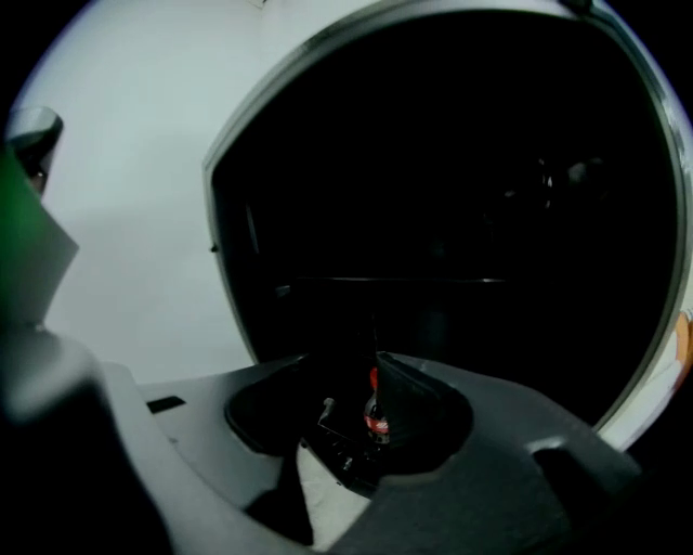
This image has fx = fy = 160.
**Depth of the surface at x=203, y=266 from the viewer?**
38 centimeters

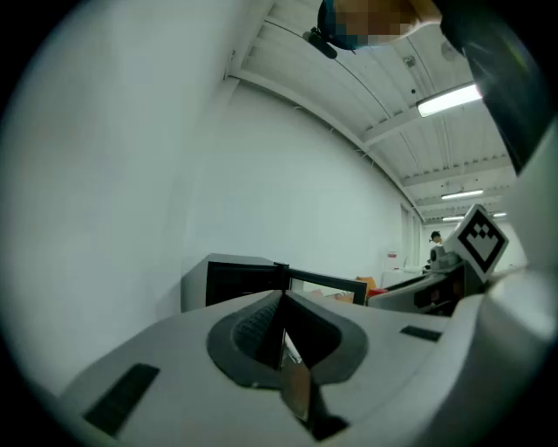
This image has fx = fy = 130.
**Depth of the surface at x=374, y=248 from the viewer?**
175 centimeters

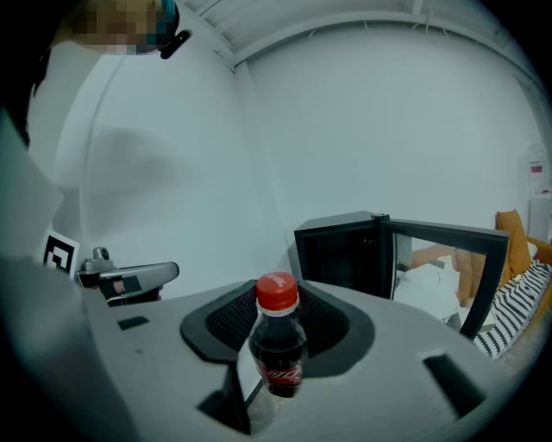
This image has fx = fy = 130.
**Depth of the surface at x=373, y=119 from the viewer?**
61 centimeters

